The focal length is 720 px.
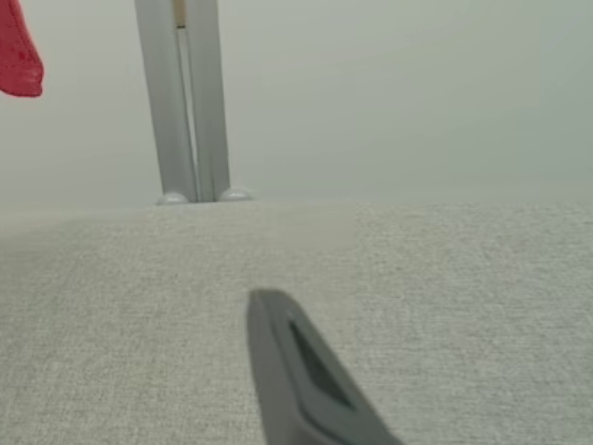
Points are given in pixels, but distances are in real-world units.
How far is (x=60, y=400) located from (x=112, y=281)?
95mm

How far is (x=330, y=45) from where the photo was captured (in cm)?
71.2

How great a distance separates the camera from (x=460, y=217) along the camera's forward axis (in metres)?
0.428

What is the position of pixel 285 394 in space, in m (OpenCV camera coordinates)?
(-0.001, 0.021, 0.091)

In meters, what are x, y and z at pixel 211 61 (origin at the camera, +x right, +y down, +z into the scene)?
(-0.082, -0.157, 0.717)

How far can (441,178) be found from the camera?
775 mm

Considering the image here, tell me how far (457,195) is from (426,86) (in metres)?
0.302

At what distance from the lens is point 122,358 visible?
31.1cm

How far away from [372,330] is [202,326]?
7.3 cm

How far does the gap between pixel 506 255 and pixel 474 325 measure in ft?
0.218

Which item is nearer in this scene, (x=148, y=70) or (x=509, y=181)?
(x=148, y=70)

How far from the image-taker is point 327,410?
0.088 metres

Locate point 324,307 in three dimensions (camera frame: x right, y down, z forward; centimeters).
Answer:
(1.2, 3.9, 34.6)

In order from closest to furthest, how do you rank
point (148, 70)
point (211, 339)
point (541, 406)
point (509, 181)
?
1. point (541, 406)
2. point (211, 339)
3. point (148, 70)
4. point (509, 181)

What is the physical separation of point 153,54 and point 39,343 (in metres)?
0.448

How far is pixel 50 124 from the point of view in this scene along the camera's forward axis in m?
0.736

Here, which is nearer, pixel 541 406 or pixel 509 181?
pixel 541 406

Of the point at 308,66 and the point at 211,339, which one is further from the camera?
the point at 308,66

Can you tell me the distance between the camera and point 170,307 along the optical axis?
13.68 inches

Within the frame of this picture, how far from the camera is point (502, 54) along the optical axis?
2.367ft

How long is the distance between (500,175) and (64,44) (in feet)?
1.448

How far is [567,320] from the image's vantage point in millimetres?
339

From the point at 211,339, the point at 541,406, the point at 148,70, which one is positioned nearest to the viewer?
the point at 541,406
